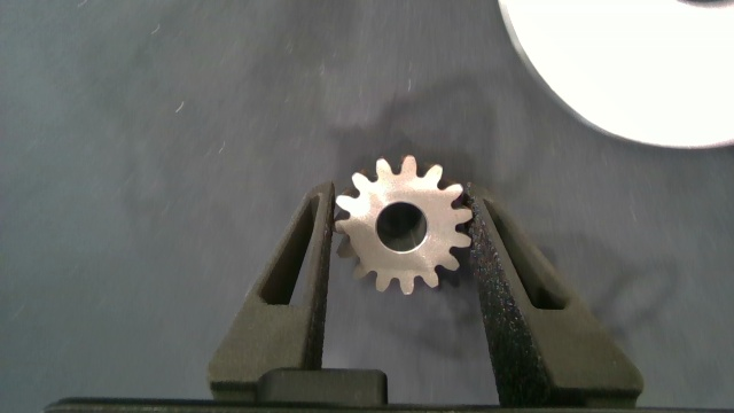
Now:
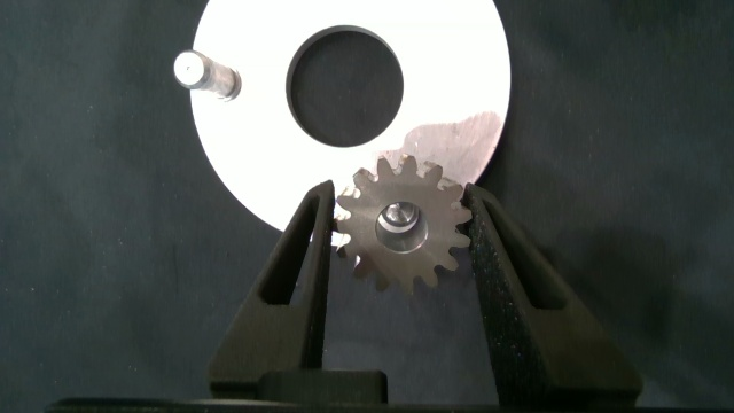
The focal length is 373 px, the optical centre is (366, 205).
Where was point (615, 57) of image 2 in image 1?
out of view
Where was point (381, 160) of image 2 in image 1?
moved
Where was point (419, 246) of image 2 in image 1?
moved
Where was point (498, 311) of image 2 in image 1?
on the gripper
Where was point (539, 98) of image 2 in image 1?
out of view
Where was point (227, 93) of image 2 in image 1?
out of view
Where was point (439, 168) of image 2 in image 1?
moved
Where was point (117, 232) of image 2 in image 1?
[324, 60]
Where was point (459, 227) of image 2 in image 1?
on the gripper
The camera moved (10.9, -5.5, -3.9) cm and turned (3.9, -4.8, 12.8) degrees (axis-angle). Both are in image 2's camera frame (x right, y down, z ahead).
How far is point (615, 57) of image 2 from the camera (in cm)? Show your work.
In image 1: out of view, so can't triangulate
Depth by eye: about 15.5 cm
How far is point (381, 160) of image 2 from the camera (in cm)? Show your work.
In image 1: it moved, so can't triangulate
Depth by eye: about 10.9 cm
